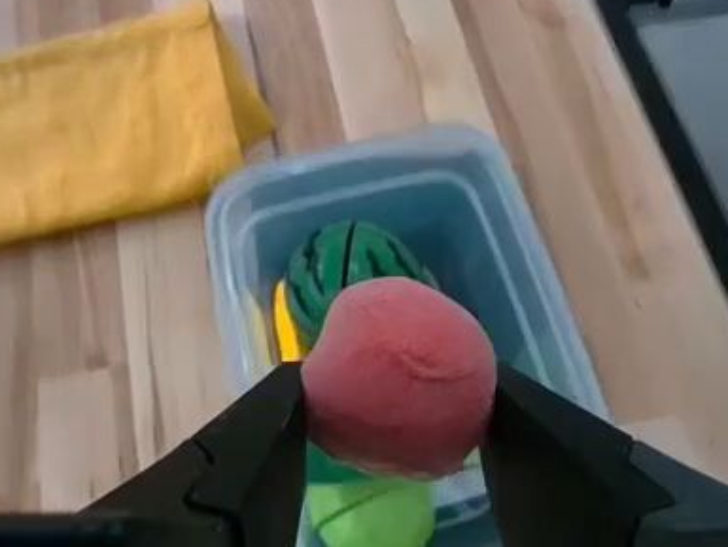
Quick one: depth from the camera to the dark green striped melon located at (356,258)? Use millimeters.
~254 mm.
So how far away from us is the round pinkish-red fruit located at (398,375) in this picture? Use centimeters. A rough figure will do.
~9 cm.
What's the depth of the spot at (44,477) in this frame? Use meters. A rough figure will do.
~0.27 m.
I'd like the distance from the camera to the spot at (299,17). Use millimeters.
~387 mm.
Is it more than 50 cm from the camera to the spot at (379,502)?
No.
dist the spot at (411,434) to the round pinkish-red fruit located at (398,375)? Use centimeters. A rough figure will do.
~1 cm.
